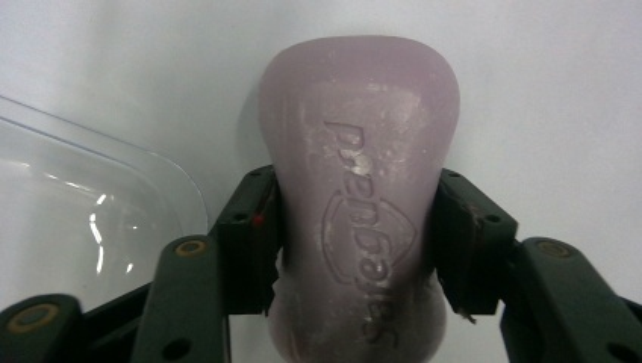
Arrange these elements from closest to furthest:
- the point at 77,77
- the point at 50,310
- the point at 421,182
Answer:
1. the point at 50,310
2. the point at 421,182
3. the point at 77,77

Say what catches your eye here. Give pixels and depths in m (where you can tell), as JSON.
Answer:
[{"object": "clear plastic lid", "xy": [84, 220]}, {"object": "pale purple soap bar", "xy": [362, 204], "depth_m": 0.071}]

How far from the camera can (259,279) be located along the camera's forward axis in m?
0.071

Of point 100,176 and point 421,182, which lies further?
point 100,176

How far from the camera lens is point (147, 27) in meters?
0.100

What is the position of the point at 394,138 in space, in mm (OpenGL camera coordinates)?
(16, 9, -71)

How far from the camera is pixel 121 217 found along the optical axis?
111 millimetres

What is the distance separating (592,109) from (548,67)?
20mm

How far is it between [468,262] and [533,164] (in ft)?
0.197

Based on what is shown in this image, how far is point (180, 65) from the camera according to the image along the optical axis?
4.01 inches

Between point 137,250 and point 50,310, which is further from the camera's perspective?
point 137,250

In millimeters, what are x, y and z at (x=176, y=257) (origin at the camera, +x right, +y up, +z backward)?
(-28, -15, -63)

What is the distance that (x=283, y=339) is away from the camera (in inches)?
3.14

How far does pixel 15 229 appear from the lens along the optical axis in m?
0.112

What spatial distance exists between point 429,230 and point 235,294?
0.157ft

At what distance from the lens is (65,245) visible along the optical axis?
0.113 meters

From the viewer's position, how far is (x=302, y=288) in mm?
75

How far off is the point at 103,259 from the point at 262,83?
0.087m
